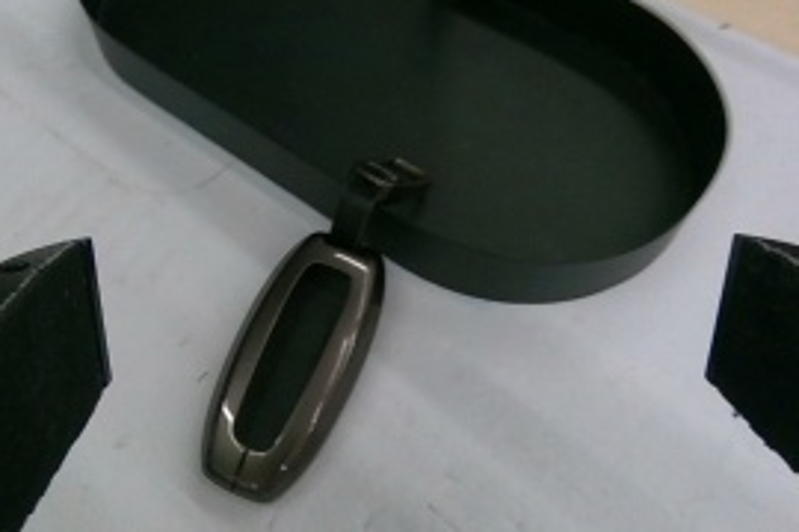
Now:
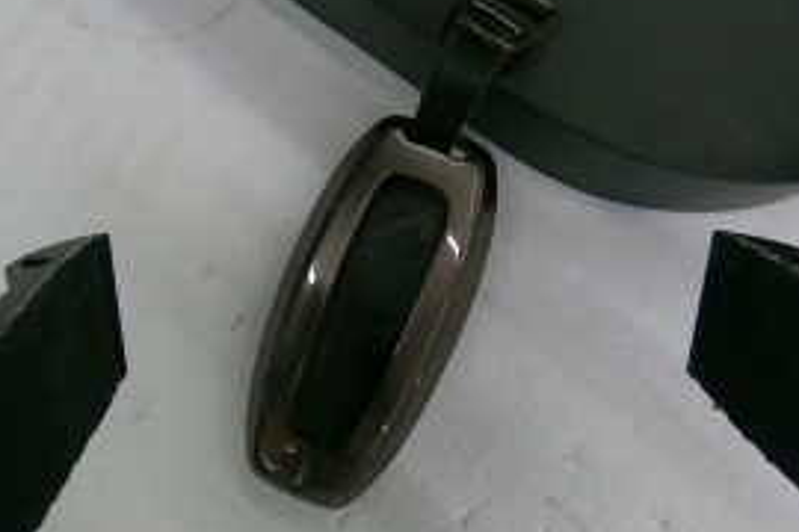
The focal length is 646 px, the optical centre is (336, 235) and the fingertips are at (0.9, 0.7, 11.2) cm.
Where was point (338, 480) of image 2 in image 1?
[267, 472]
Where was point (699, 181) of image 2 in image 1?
[534, 268]
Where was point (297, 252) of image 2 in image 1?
[247, 320]
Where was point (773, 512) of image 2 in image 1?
[600, 515]
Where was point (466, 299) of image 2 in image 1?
[362, 346]
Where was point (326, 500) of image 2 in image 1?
[257, 493]
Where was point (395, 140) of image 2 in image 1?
[316, 243]
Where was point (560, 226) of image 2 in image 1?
[435, 313]
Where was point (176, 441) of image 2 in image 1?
[146, 463]
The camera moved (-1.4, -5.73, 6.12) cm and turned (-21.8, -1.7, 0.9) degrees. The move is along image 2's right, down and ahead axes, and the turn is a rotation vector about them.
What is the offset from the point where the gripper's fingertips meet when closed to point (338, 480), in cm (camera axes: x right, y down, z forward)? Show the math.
Same point in image 1: (267, 472)
Lens distortion: small
Without the rotation = (267, 472) rotated by (21.8, 1.7, -0.9) degrees = (292, 217)
Parallax in y = 217 − 480 = -263 px
Pixels from centre = 217 − 235 = -18 px
Depth = (focal length × move down − pixels from centre × move ahead) / parallax = (646 × (-5.73) − (-18) × 6.12) / (-263) = (-3701.58 − (-110.16)) / (-263) = -3591.42 / (-263) = 13.7 cm
Right of the camera = (x − centre x) × depth / focal length = (338 − 336) × 13.7 / 646 = 0.0 cm
Down from the camera = (y − centre y) × depth / focal length = (480 − 235) × 13.7 / 646 = 5.2 cm
Offset = (right, down, depth) − fingertips = (0.0, 5.2, 13.7) − (0.9, 0.7, 11.2) = (-0.9, 4.5, 2.5) cm
Between the fingers? no
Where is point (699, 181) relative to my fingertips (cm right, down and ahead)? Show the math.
Same point in image 1: (534, 268)
Lens distortion: small
Without the rotation = (534, 268) rotated by (21.8, 1.7, -0.9) degrees = (566, 10)
Parallax in y = 10 − 181 = -171 px
Pixels from centre = 10 − 235 = -225 px
Depth = (focal length × move down − pixels from centre × move ahead) / parallax = (646 × (-5.73) − (-225) × 6.12) / (-171) = (-3701.58 − (-1377)) / (-171) = -2324.58 / (-171) = 13.6 cm
Right of the camera = (x − centre x) × depth / focal length = (699 − 336) × 13.6 / 646 = 7.6 cm
Down from the camera = (y − centre y) × depth / focal length = (181 − 235) × 13.6 / 646 = -1.1 cm
Offset = (right, down, depth) − fingertips = (7.6, -1.1, 13.6) − (0.9, 0.7, 11.2) = (6.7, -1.8, 2.4) cm
Between the fingers? no
